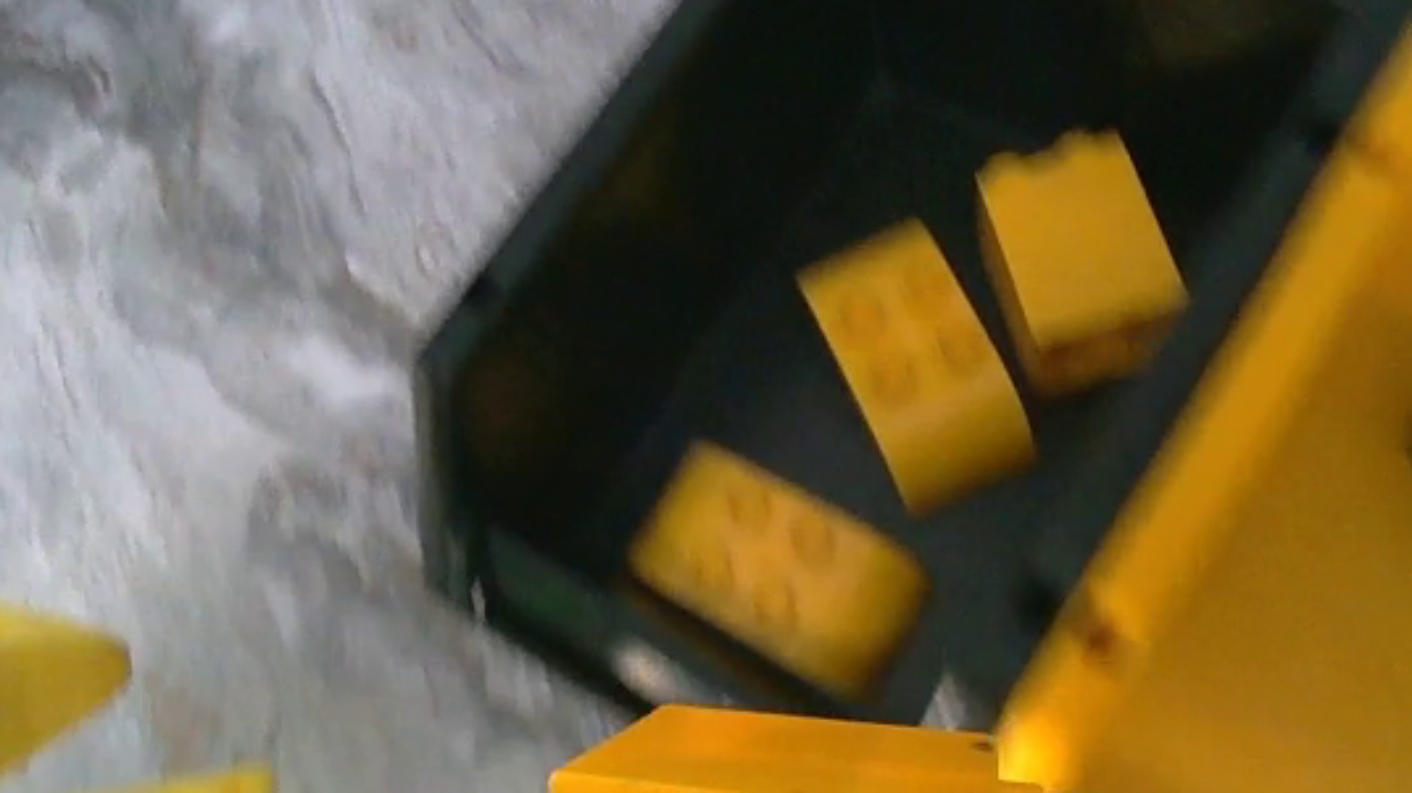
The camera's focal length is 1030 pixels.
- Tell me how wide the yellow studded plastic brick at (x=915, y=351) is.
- Approx. 3.1cm
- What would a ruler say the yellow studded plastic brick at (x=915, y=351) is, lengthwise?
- Approx. 6.1cm
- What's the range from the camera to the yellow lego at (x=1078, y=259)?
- Approx. 21.2cm
